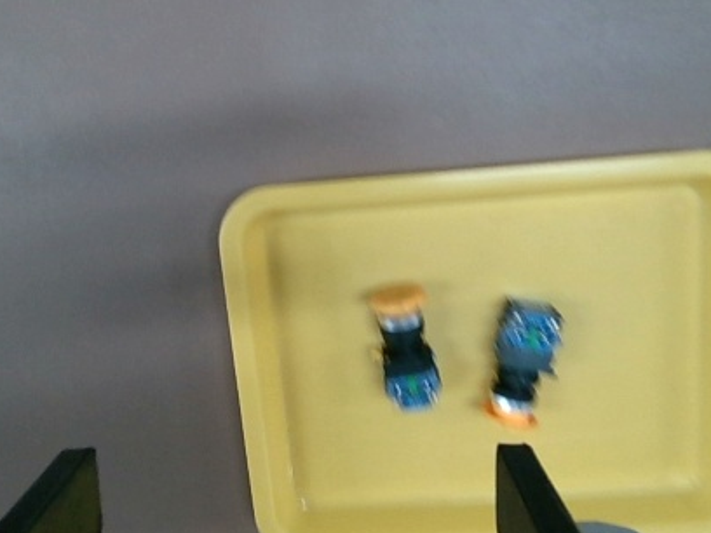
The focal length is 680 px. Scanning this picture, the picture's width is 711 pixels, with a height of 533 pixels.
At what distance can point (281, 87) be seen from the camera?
424 mm

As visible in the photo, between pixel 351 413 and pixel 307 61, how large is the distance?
0.798 ft

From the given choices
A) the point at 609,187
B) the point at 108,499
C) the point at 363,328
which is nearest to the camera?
the point at 609,187

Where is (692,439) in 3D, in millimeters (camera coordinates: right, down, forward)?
(231, 118, 476)

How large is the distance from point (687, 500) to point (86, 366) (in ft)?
1.41

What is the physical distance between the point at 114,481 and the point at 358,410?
0.626 ft

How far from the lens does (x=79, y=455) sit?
0.15 m

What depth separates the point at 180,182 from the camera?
444 mm

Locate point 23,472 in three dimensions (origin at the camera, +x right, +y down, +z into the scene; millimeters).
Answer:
(-248, 154, 509)

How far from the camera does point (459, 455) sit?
489 millimetres

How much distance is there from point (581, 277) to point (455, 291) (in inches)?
3.26

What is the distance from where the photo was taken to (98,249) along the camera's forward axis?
0.46 meters

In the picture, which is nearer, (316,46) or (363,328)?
(316,46)

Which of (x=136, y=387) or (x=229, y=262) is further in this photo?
(x=136, y=387)

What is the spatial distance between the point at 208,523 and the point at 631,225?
1.206ft

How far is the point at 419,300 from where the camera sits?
44.9 cm

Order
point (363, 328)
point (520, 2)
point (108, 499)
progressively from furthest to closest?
point (108, 499)
point (363, 328)
point (520, 2)

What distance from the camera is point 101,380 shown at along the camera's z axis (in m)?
0.49

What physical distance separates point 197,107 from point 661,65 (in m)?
0.29

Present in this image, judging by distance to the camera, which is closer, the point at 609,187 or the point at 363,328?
the point at 609,187

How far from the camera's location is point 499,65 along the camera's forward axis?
414mm

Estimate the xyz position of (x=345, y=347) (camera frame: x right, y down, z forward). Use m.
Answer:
(-0.007, 0.055, 0.471)

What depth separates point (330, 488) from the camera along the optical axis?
19.70 inches
